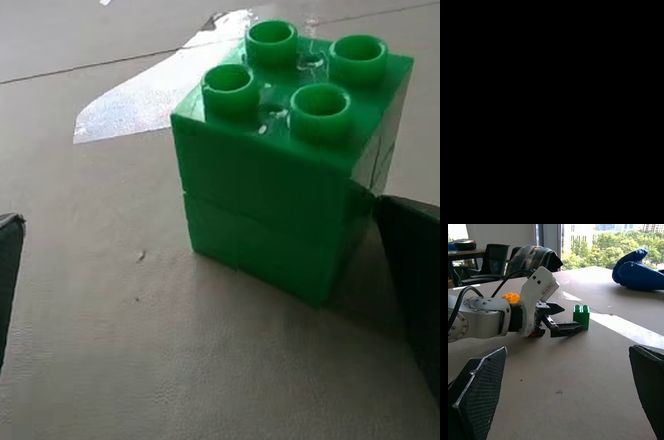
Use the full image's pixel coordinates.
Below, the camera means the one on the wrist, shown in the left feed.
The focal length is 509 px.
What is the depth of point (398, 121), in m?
0.094
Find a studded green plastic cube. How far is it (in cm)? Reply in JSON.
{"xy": [293, 153], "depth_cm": 7.9}
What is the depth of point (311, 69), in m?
0.090
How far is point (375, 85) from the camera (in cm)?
8.4
